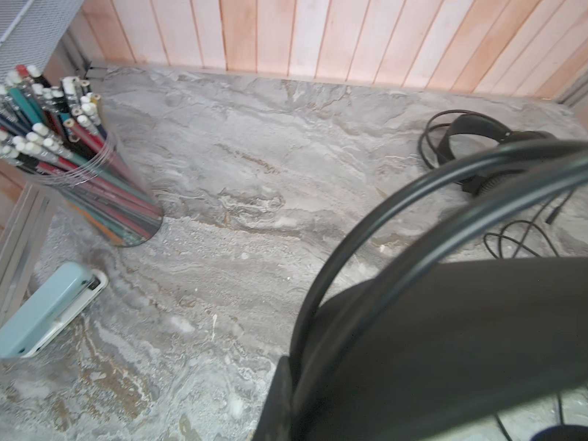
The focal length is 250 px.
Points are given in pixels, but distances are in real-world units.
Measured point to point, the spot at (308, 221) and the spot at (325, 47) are 38.0 cm apart.
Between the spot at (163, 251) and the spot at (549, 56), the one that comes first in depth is the spot at (163, 251).
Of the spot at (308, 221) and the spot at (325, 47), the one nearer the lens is the spot at (308, 221).
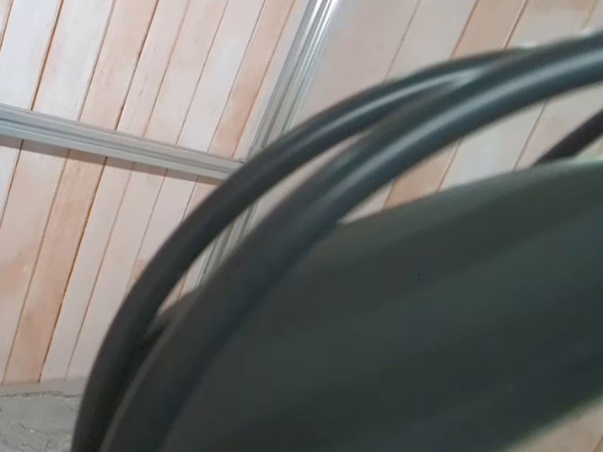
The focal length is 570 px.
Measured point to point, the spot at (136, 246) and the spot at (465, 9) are 56.2 cm apart.
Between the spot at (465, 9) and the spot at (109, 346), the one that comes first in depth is the spot at (109, 346).
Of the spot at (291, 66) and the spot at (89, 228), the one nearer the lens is the spot at (89, 228).
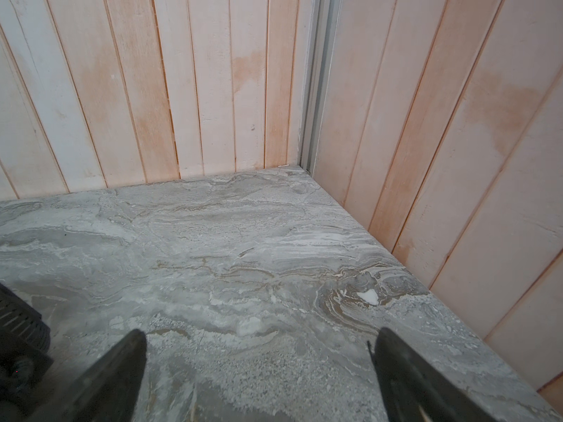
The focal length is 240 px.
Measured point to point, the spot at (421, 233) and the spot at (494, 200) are 9.2 cm apart.
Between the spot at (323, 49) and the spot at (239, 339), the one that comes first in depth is the spot at (239, 339).
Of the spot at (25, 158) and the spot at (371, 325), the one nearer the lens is the spot at (371, 325).
